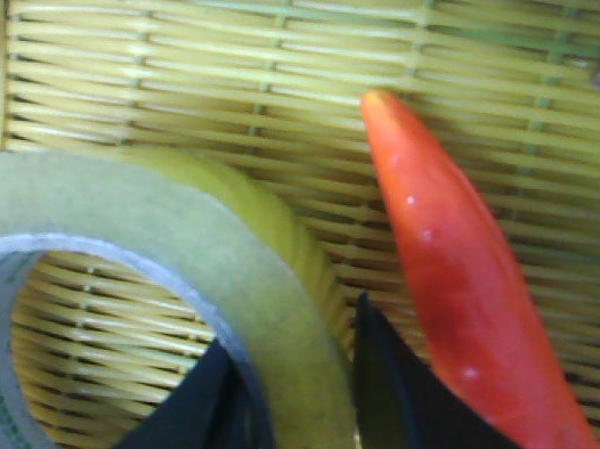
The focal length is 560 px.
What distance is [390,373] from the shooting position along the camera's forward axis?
8.7cm

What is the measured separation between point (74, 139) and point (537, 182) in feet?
0.38

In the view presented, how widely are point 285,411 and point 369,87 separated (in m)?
0.08

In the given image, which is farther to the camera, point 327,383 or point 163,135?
point 163,135

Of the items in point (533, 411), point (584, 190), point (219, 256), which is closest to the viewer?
point (219, 256)

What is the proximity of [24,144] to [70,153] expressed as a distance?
6.7 centimetres

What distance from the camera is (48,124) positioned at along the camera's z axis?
0.14 metres

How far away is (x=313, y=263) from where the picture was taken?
0.11m

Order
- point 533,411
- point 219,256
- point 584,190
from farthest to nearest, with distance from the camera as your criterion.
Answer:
point 584,190 > point 533,411 > point 219,256

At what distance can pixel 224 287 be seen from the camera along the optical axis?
0.09 meters

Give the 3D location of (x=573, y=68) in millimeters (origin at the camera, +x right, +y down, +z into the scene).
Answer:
(63, -36, 129)

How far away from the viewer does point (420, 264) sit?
4.77 inches

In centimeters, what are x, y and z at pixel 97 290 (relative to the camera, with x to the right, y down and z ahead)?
(-5.4, 1.8, 15.2)

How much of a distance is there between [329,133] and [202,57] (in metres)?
0.04

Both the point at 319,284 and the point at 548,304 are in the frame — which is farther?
the point at 548,304

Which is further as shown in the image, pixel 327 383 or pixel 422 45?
pixel 422 45

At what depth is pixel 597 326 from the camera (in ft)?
0.46

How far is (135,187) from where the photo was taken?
0.09 metres

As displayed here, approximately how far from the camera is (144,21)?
0.14 m

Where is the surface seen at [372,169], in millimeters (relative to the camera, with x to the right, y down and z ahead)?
(18, -14, 139)

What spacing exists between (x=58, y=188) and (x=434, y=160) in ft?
0.25

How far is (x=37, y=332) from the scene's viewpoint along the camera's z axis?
0.510 ft
